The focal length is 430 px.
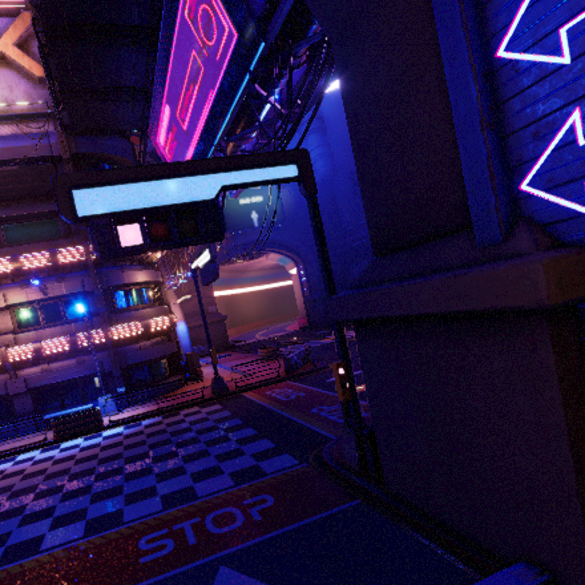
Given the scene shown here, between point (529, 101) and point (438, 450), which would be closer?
point (529, 101)

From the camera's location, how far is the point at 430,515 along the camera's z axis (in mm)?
6976

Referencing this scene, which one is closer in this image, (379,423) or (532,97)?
(532,97)

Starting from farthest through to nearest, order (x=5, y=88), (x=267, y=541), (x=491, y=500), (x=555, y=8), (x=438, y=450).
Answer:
(x=5, y=88) → (x=267, y=541) → (x=438, y=450) → (x=491, y=500) → (x=555, y=8)

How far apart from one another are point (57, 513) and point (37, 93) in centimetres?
2171

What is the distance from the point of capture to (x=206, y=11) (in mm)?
13247

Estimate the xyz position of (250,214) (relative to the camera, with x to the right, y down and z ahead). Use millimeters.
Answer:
(-5041, -8723, 49964)

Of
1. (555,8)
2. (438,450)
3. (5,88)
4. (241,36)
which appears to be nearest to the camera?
(555,8)

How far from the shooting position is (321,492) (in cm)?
902

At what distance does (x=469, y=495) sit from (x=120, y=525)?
7.51 meters

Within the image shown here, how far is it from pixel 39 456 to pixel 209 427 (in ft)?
25.0

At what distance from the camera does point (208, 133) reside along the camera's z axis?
1743 centimetres

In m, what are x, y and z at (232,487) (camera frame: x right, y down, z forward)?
(-1.52, 4.88, 10.09)

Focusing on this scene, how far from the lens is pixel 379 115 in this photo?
718cm

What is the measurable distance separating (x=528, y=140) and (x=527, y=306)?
1.83 meters

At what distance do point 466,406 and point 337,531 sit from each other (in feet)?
11.6

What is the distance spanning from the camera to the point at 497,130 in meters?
5.24

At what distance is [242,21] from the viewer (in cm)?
1207

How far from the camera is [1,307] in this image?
70.6 feet

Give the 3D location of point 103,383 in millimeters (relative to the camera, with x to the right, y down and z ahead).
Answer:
(-11184, 5411, 23693)

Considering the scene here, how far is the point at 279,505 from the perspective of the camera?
8709mm

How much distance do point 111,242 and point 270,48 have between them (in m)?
8.15

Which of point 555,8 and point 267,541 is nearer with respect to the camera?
point 555,8
